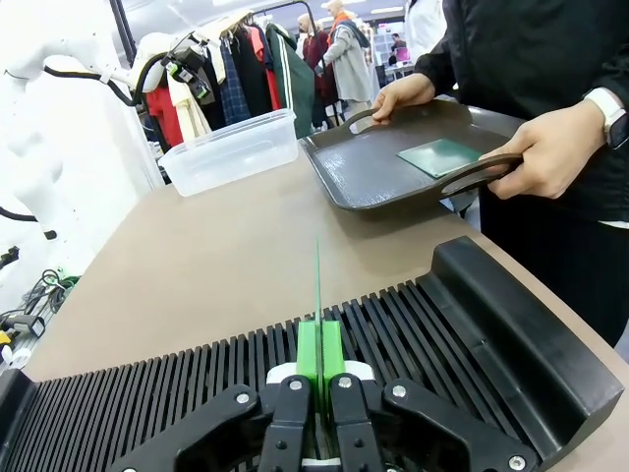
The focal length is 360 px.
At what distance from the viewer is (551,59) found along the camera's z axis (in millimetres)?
304

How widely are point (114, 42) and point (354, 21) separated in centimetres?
210.7

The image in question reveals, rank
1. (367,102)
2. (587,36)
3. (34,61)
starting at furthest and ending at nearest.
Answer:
(367,102) → (34,61) → (587,36)

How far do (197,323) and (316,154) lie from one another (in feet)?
1.224

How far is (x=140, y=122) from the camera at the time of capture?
205.1 cm

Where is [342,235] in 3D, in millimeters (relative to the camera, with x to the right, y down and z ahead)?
(31, -11, 406)

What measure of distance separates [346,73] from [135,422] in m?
3.232

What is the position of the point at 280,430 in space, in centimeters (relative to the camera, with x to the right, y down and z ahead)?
(-0.9, 4.8, 8.4)

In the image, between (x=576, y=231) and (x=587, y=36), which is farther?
(x=576, y=231)

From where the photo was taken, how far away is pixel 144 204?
0.845m

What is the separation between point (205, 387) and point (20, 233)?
156.4 centimetres

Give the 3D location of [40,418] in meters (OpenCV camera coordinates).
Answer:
(-0.249, 0.157, 0.224)

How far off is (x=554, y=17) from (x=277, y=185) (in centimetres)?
53.3

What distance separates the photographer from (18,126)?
65.1cm

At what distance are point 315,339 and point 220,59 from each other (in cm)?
190.7

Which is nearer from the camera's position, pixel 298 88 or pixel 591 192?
pixel 591 192

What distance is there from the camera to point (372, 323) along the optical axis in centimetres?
25.1

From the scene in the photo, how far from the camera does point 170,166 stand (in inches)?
28.33

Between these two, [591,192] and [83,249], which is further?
[83,249]

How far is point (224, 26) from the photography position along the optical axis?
1644mm

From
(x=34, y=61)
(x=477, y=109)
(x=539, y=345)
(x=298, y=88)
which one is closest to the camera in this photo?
(x=539, y=345)

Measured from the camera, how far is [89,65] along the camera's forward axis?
748 millimetres

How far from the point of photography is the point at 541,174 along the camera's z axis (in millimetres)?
262
